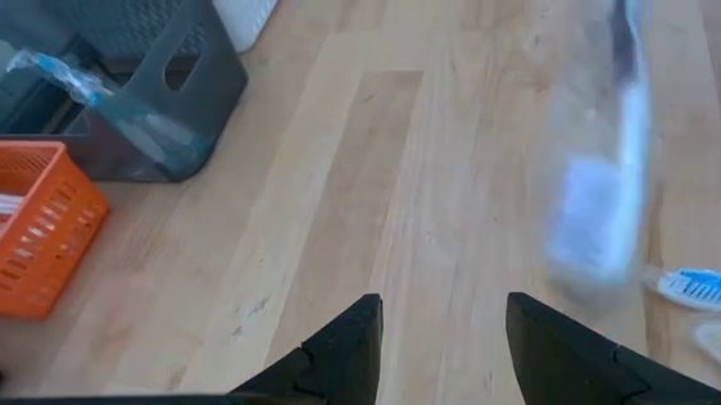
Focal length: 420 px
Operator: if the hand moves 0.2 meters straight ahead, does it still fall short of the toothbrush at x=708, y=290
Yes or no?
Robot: no
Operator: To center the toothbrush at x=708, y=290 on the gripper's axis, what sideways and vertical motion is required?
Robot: right by 0.128 meters, down by 0.032 meters
